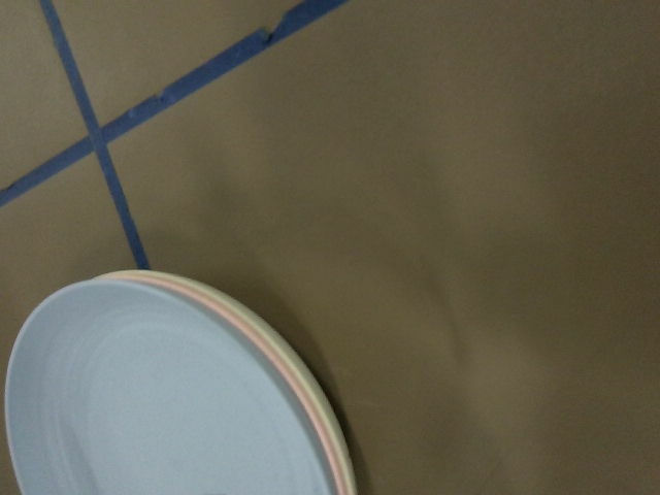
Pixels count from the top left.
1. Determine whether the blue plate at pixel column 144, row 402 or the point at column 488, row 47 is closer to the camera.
The point at column 488, row 47
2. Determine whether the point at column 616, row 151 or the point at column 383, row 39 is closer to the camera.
The point at column 616, row 151
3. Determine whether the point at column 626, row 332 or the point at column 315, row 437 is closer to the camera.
The point at column 626, row 332
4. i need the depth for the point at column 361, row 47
Around 8.2 inches
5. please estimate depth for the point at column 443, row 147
Around 8.0 inches
